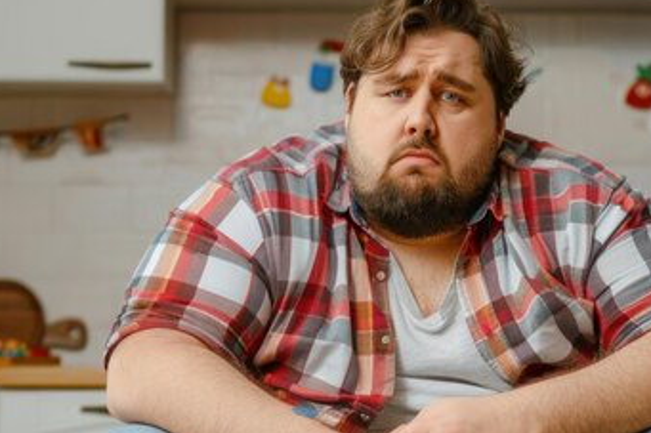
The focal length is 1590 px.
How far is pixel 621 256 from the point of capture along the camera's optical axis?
216 cm

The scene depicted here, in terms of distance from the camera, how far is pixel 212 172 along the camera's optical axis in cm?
383

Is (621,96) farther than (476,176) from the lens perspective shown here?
Yes

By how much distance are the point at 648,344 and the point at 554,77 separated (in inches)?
73.3

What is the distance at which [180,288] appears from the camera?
6.94 ft

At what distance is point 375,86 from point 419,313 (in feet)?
1.08

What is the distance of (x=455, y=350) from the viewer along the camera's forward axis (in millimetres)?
2174

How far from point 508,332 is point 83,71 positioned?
5.58 ft

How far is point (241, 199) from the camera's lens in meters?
2.21

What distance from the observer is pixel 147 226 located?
3.84 metres

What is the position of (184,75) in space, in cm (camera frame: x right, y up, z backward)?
(-34, 34, -384)

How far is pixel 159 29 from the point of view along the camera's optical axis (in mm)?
3572

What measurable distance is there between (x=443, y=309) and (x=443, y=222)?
12 cm

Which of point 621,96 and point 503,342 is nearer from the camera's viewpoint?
point 503,342

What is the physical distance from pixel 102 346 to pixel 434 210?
1738 mm

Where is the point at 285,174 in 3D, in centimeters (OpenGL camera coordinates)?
(-6, 6, -226)

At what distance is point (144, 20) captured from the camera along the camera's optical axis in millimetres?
3577

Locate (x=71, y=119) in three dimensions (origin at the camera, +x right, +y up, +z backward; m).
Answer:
(-0.61, 0.23, -3.87)

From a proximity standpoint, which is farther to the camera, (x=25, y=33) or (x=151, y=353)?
(x=25, y=33)

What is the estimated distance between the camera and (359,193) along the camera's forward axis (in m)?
2.23

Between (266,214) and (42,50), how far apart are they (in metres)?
1.54
